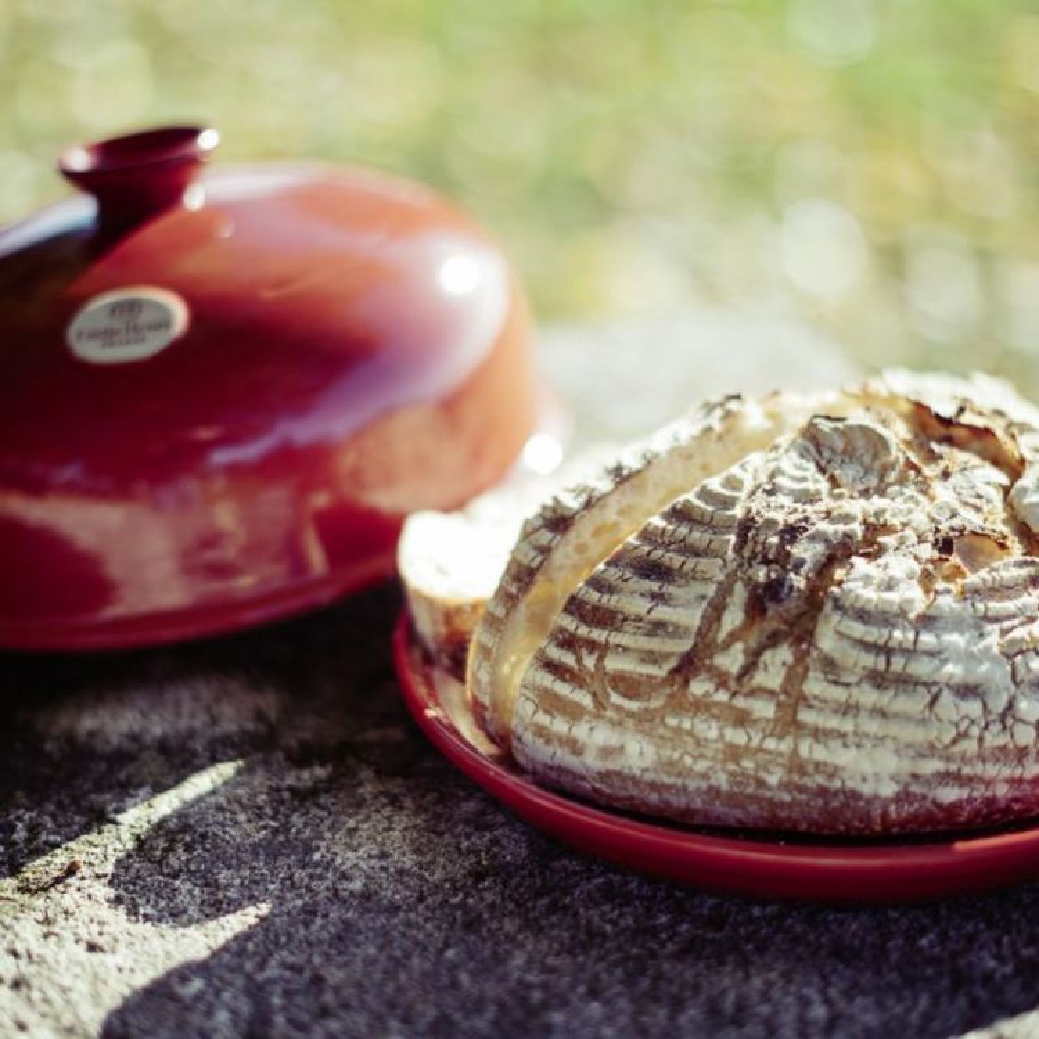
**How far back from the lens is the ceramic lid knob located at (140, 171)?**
29.4 in

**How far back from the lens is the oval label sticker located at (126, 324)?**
28.2 in

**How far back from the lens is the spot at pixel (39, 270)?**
29.2 in

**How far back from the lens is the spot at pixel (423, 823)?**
25.7 in

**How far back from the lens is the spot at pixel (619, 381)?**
37.4 in

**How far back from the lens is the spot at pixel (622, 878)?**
24.4 in

